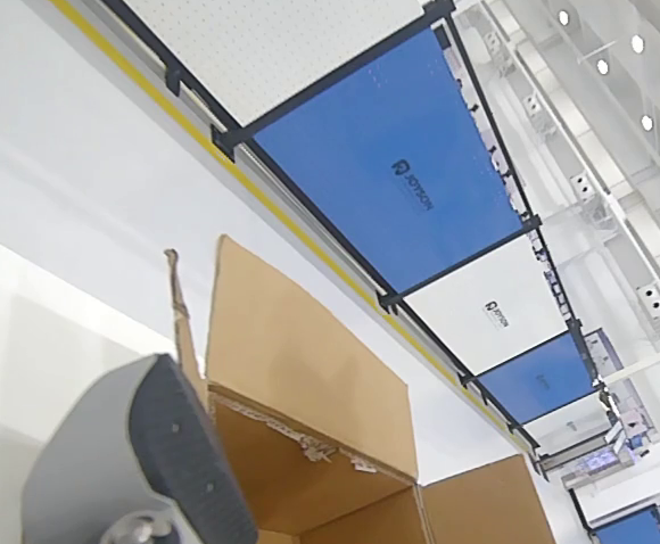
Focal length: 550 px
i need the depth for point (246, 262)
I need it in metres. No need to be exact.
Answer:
0.4
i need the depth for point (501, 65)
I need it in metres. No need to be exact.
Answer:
7.5
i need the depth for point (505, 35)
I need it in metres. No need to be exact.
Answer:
7.5
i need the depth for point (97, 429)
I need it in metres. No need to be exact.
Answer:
0.1
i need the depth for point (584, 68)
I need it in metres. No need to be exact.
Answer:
7.4
